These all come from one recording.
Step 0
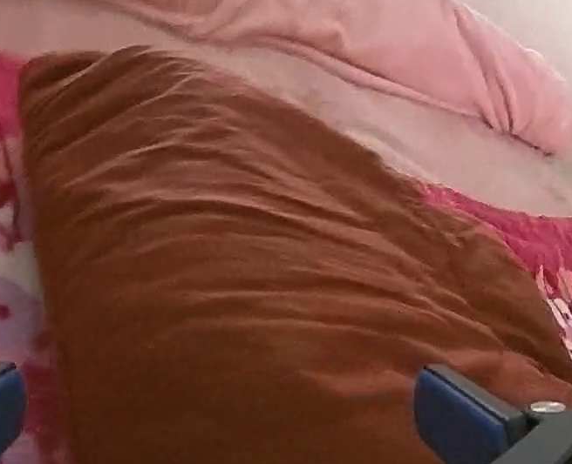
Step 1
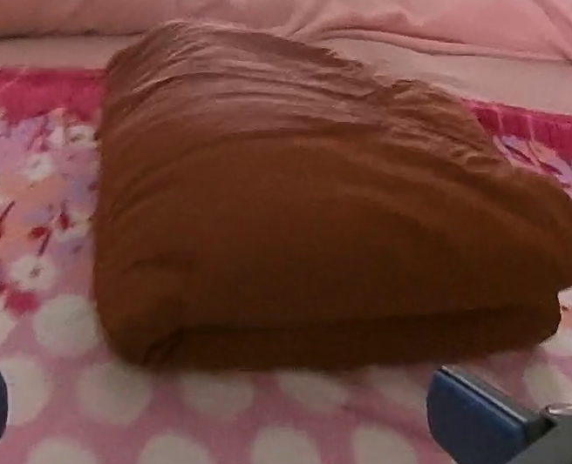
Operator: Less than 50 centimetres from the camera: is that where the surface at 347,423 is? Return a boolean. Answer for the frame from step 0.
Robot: true
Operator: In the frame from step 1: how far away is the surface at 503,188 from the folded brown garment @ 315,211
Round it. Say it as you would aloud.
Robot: twelve centimetres
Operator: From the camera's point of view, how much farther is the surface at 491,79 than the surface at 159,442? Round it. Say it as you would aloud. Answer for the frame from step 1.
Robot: sixty centimetres
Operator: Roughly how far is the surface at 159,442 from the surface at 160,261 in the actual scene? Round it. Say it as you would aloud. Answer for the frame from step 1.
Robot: nine centimetres
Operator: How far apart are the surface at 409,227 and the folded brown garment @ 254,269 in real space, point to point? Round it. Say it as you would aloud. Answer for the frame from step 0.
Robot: twelve centimetres
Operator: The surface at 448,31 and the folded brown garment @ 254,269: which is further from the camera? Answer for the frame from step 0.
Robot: the surface at 448,31
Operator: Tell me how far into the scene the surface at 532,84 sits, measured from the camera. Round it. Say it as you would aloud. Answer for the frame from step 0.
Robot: one hundred three centimetres
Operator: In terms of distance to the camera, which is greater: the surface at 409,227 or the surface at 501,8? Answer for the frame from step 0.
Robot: the surface at 501,8
